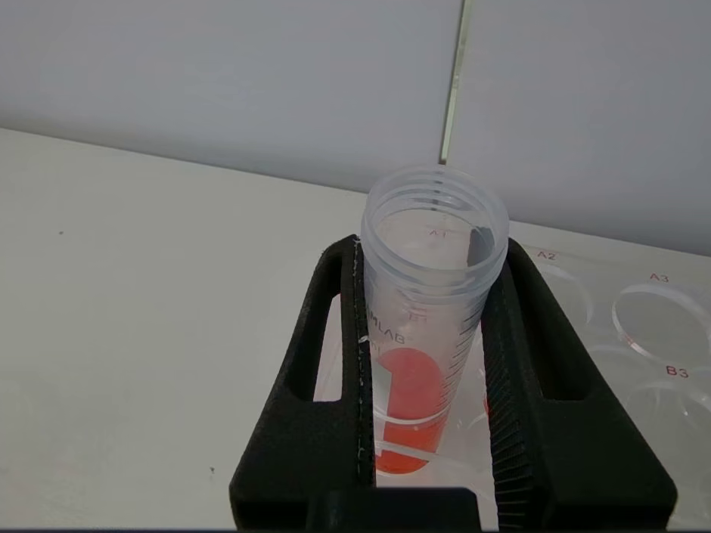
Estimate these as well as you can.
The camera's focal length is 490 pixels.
### Which is nearer in depth, the point at [448, 116] or the point at [508, 310]?
The point at [508, 310].

### Range to the point at [82, 119]?
About 0.318 m.

### Estimate the distance from the camera to the point at [371, 91].
About 0.259 m.

